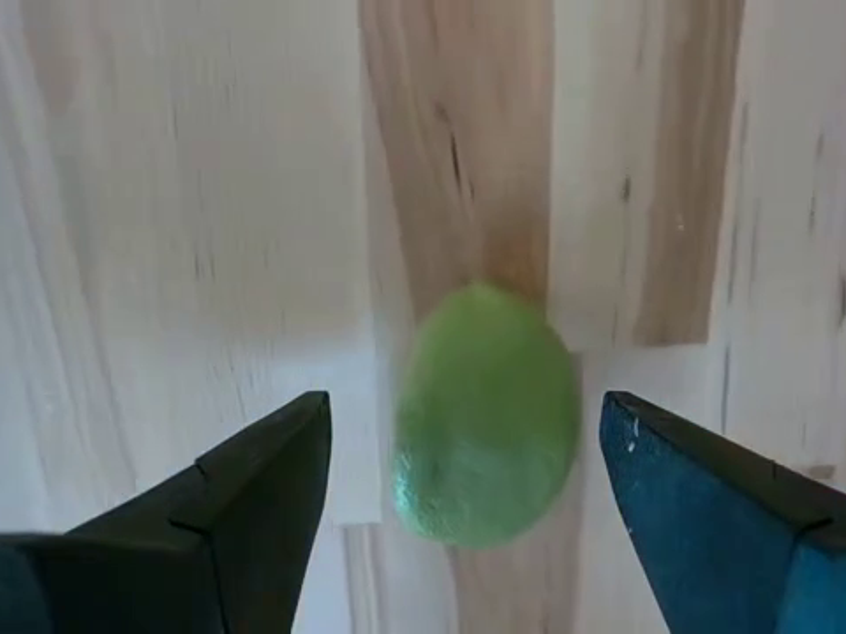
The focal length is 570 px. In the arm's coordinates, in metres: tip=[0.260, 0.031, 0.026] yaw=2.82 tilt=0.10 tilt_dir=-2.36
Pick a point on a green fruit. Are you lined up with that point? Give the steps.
Green fruit: pixel (485, 439)
Going straight down, the gripper lands at: (471, 412)
Error right in the picture ≈ 0.003 m
Error up in the picture ≈ -0.004 m
Picture right, in the arm's axes = (cos(yaw), sin(yaw)) = (cos(2.82), sin(2.82)) = (-0.949, 0.316)
Picture up, in the arm's axes = (-sin(yaw), cos(yaw)) = (-0.316, -0.949)
Move = error right · picture right + error up · picture up = 0.003 · (-0.949, 0.316) + (-0.004) · (-0.316, -0.949) = (-0.002, 0.005) m
Target = tip + move = (0.260, 0.031) + (-0.002, 0.005) = (0.258, 0.036) m
Length of the move = √((-0.002)² + 0.005²) = 0.005 m
Lined up (within 0.02 m)? 0.005 < 0.02, so yes
